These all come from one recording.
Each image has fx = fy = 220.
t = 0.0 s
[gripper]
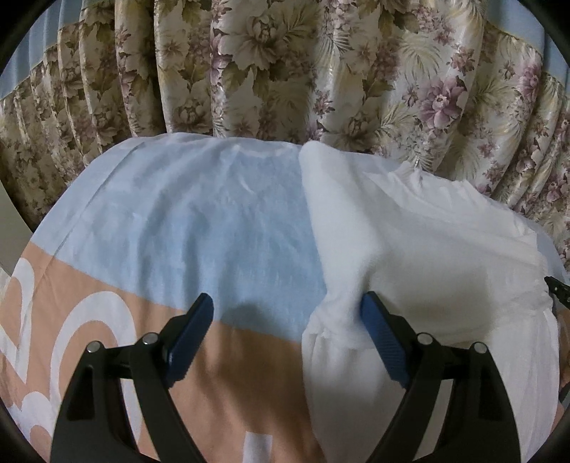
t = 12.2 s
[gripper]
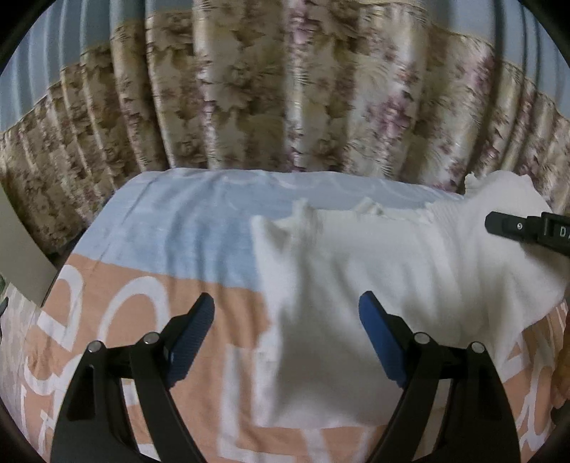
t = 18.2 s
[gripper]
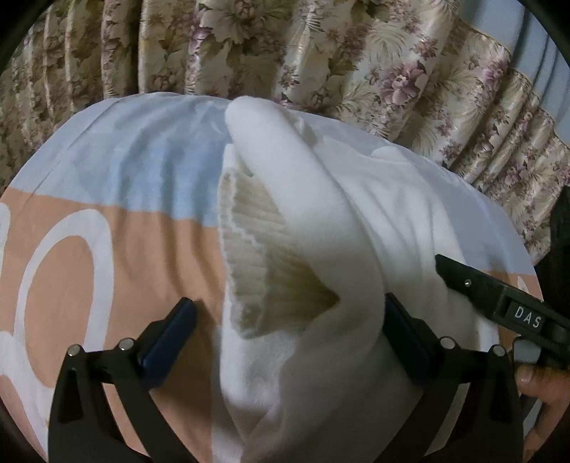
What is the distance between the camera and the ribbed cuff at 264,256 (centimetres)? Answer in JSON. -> {"result_cm": 9.7}
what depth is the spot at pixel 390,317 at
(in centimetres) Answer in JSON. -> {"result_cm": 9.3}
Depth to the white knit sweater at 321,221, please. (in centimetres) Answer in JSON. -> {"result_cm": 9.7}
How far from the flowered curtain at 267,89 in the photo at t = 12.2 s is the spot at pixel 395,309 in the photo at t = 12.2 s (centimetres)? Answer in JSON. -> {"result_cm": 57.5}
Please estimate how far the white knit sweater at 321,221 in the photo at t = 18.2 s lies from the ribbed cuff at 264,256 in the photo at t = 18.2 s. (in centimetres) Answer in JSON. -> {"result_cm": 3.0}
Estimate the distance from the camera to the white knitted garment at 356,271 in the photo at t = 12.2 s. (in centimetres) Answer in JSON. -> {"result_cm": 21.9}
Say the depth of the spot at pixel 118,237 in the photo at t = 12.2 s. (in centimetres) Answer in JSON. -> {"result_cm": 26.7}
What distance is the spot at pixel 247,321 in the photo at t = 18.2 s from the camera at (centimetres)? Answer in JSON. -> {"result_cm": 8.6}
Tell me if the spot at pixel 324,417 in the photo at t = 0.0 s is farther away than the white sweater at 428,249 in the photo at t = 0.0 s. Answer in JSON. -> {"result": false}
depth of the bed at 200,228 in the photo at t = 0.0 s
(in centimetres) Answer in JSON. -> {"result_cm": 17.0}
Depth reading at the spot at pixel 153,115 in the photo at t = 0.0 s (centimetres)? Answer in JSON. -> {"result_cm": 41.1}
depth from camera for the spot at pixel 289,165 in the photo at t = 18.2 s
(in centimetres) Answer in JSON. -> {"result_cm": 10.7}
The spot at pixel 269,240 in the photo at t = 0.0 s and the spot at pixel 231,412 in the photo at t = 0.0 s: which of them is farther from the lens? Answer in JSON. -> {"result": "spot at pixel 269,240 in the photo at t = 0.0 s"}
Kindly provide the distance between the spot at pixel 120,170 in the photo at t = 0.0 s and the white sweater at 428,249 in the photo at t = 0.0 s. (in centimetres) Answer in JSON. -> {"result_cm": 34.9}
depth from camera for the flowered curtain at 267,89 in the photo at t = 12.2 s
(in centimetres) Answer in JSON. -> {"result_cm": 49.5}
